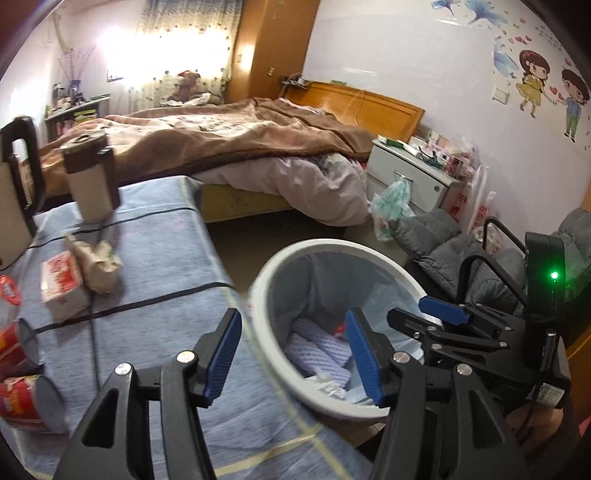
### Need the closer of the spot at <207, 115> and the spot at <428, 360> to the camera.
the spot at <428, 360>

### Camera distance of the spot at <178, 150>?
approx. 0.599 metres

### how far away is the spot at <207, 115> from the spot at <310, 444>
approx. 1.907 metres

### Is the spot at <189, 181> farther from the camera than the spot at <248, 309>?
yes

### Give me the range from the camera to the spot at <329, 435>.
approx. 0.141 metres

